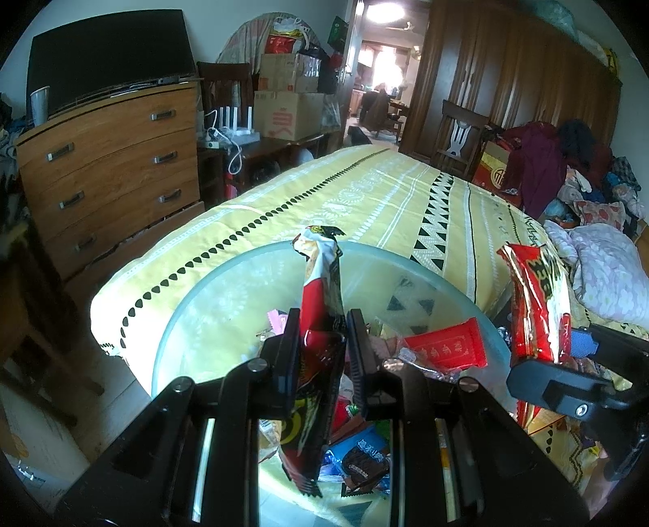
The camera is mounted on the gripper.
Prompt: Need the camera-distance difference: the surface at [335, 104] minus the surface at [481, 209]. (Unit: mm)
Response: 941 mm

Prompt: How far off is the surface at [318, 370] from whoever took this picture in mm?
Response: 92 mm

Prompt: Can you tell if the surface at [281, 350] is more than 41 mm away from the camera? Yes or no?
Response: yes

Prompt: Which of the surface at [472, 167] or the surface at [136, 316] is the shorter distance from the camera?
Response: the surface at [136, 316]

Prompt: Work out how far the surface at [388, 367] is from the camera's viewpoint. (Unit: mm)
Response: 76 mm

Prompt: Tell me the distance between the surface at [388, 367] and the surface at [481, 209]. (Unit: mm)
Response: 1041 mm

